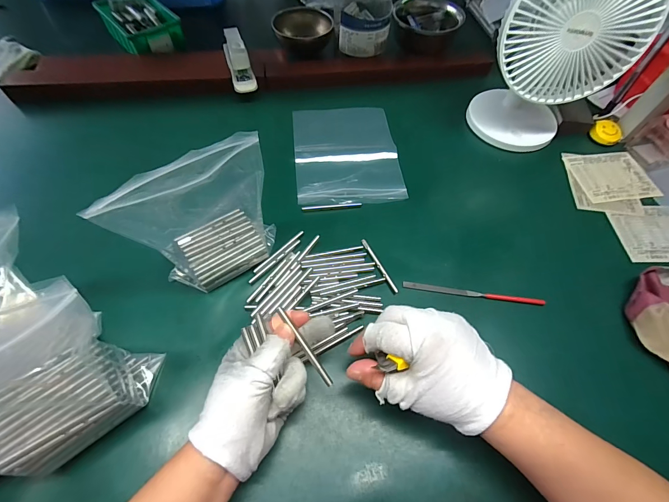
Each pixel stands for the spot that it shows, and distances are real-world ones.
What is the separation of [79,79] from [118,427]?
1.763 feet

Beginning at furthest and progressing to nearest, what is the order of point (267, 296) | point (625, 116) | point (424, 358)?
point (625, 116) → point (267, 296) → point (424, 358)

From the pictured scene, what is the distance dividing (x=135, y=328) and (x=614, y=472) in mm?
434

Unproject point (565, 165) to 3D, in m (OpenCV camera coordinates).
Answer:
(0.348, -0.129, 0.504)

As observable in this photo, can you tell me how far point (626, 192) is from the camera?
476mm

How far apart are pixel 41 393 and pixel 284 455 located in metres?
0.203

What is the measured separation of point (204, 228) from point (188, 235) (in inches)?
0.70

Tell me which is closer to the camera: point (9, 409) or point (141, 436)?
point (9, 409)

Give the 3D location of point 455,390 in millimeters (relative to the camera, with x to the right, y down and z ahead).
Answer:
(88, 102, 244)

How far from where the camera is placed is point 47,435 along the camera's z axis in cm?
24.9

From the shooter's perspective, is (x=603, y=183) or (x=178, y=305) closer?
(x=178, y=305)

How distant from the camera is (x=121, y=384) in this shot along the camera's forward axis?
0.926 ft

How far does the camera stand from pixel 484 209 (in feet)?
1.515

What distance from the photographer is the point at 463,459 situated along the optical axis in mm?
299

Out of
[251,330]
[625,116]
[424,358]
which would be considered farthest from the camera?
[625,116]

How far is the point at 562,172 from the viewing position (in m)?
0.497

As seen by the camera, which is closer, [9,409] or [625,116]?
[9,409]

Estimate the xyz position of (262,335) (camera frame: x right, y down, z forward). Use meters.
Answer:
(-0.061, 0.071, 0.281)

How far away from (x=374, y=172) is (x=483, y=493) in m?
0.378

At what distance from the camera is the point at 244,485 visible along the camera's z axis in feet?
0.930

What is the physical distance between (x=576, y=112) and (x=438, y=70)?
0.780ft

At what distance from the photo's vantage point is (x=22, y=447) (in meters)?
0.244

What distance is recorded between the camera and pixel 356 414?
315 mm
